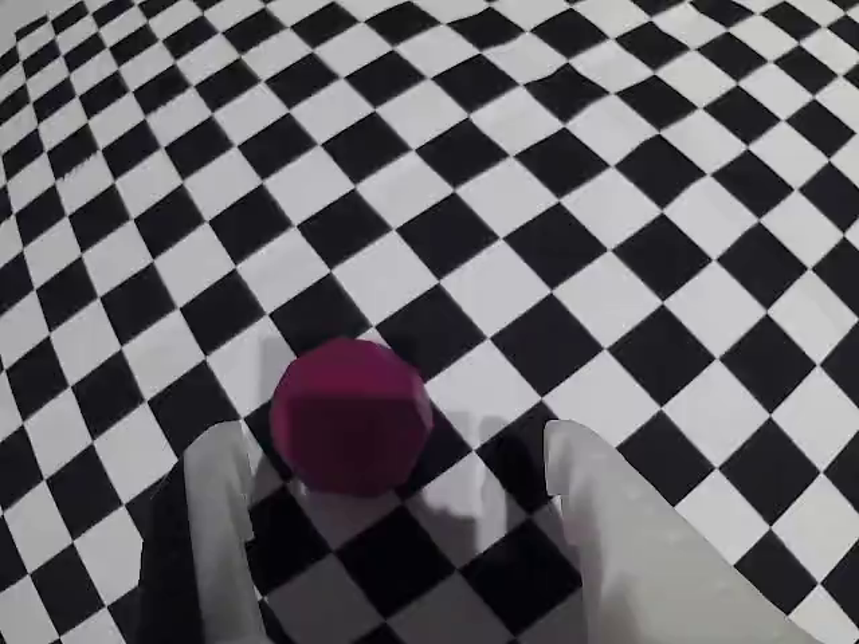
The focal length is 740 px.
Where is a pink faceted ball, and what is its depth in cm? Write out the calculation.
Location: (350, 405)
Edge pixels: (271, 408), (431, 426)
Span in the image = sqrt((431 - 271)^2 + (426 - 408)^2) = 161 px
Physical span: about 3.3 cm
Depth = focal length * physical span / span in the image = 740 * 3.3 / 161 = 15.2 cm
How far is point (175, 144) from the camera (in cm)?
21.8
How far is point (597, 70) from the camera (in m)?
0.223
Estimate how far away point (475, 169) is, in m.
0.205
